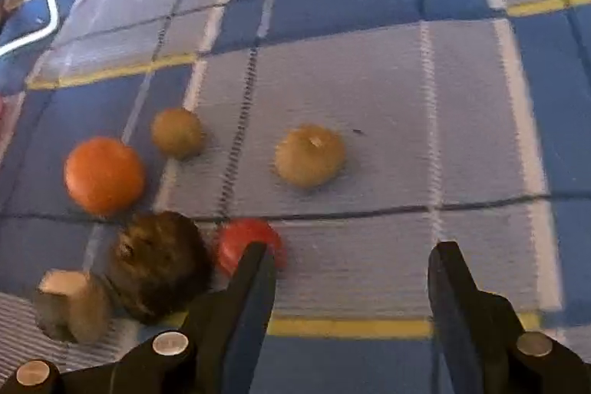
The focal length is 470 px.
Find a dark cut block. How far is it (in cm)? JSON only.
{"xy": [72, 306], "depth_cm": 16.2}
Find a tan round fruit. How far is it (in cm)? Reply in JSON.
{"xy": [311, 157], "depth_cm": 18.9}
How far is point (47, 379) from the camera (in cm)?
6.1
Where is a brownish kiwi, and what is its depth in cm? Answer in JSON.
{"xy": [179, 132], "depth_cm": 22.0}
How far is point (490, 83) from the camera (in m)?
0.209
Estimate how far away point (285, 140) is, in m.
0.195
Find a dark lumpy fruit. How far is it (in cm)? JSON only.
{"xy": [161, 264], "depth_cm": 17.1}
